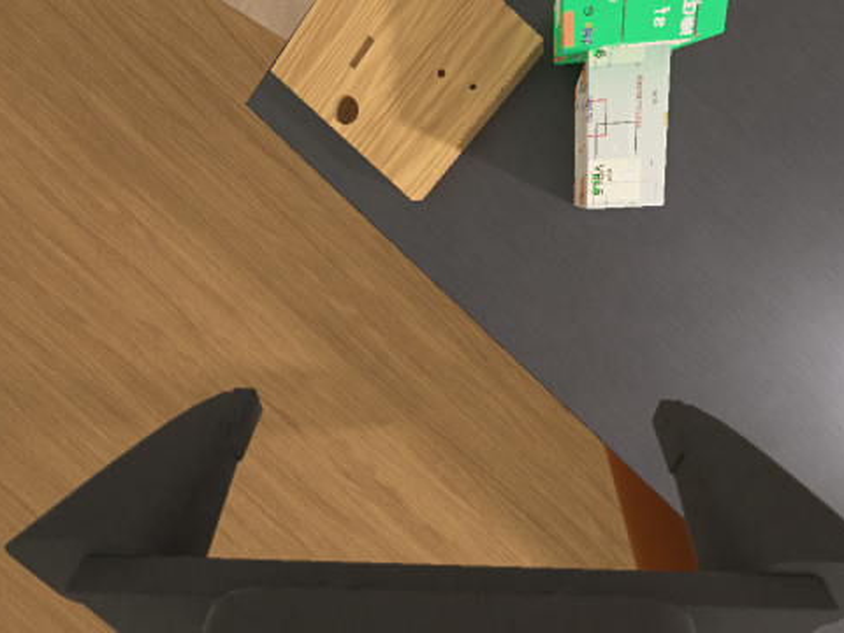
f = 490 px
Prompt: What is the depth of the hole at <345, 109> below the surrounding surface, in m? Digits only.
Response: 0.027

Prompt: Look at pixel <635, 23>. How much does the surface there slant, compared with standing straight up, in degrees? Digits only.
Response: 80

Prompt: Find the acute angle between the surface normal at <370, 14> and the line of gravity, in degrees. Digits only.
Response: 0

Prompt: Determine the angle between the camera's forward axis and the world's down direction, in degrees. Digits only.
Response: 19

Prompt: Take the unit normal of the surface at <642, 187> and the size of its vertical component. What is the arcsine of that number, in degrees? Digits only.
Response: 90

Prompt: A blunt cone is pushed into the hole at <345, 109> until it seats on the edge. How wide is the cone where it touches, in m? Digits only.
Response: 0.021

